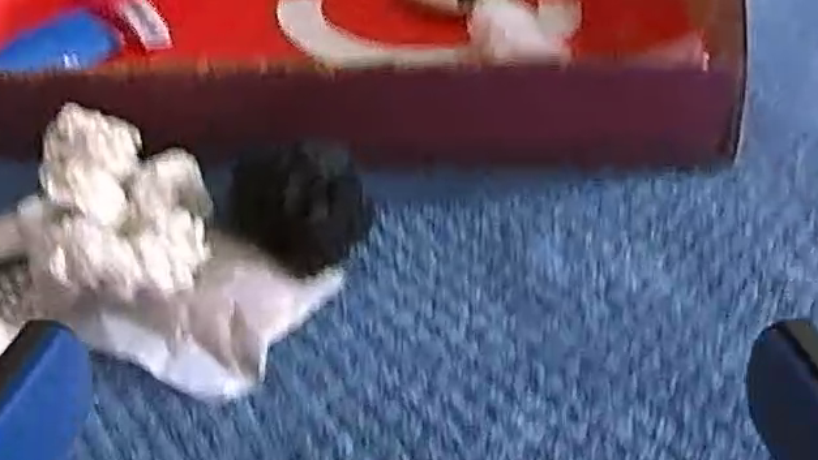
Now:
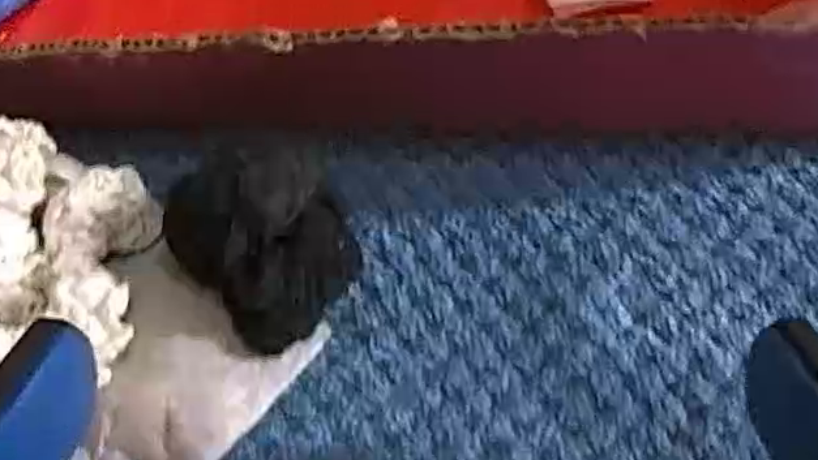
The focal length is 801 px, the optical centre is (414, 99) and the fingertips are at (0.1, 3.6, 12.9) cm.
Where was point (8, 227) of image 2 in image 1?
[106, 182]
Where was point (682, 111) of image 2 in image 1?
[586, 134]
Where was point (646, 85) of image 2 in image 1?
[564, 110]
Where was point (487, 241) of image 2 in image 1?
[456, 220]
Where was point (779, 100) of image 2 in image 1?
[654, 125]
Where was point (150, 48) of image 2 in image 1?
[228, 70]
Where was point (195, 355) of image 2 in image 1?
[250, 273]
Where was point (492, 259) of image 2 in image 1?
[460, 230]
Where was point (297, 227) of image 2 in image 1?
[336, 184]
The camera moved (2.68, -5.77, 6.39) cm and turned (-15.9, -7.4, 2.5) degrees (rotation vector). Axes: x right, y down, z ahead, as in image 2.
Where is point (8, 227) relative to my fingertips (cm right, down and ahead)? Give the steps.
Same point in image 1: (106, 182)
Lens distortion: significant, but it mostly cancels in the depth
Corrected for the turn = (106, 182) rotated by (15.9, 7.4, -2.5) degrees = (217, -30)
Parallax in y = -30 − 227 = -257 px
Pixels from centre = -30 − 99 = -129 px
Depth = (focal length × move down − pixels from centre × move ahead) ÷ parallax = (801 × (-5.77) − (-129) × 6.39) ÷ (-257) = (-4621.77 − (-824.31)) ÷ (-257) = -3797.46 ÷ (-257) = 14.8 cm
Right of the camera ≈ -8.3 cm
Down from the camera ≈ 2.6 cm
From the fingertips = (right, down, depth) − fingertips = (-8.3, 2.6, 14.8) − (0.1, 3.6, 12.9) = (-8.4, -1.0, 1.9) cm
Between the fingers? no
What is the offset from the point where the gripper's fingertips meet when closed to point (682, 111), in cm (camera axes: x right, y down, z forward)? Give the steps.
Same point in image 1: (586, 134)
Lens distortion: small
Corrected for the turn = (586, 134) rotated by (15.9, 7.4, -2.5) degrees = (702, -106)
Parallax in y = -106 − 111 = -217 px
Pixels from centre = -106 − 99 = -205 px
Depth = (focal length × move down − pixels from centre × move ahead) ÷ parallax = (801 × (-5.77) − (-205) × 6.39) ÷ (-217) = (-4621.77 − (-1309.95)) ÷ (-217) = -3311.82 ÷ (-217) = 15.3 cm
Right of the camera ≈ 5.3 cm
Down from the camera ≈ 0.2 cm
From the fingertips = (right, down, depth) − fingertips = (5.3, 0.2, 15.3) − (0.1, 3.6, 12.9) = (5.2, -3.4, 2.4) cm
Between the fingers? no
